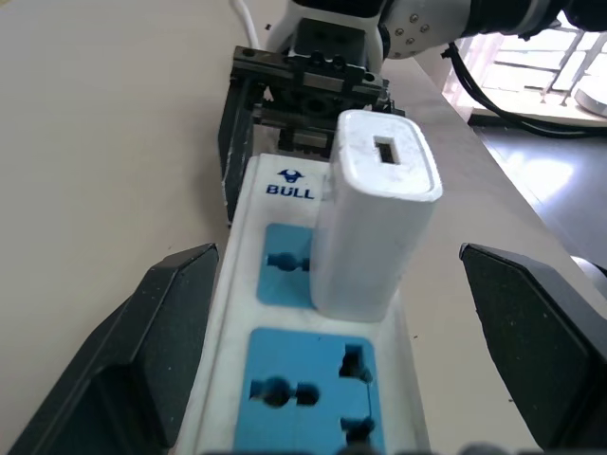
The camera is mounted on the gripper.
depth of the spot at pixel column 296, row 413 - 0.086 meters
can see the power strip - yes
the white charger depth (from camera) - 0.087 meters
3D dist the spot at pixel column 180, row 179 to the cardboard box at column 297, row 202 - not in view
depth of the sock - sock not visible
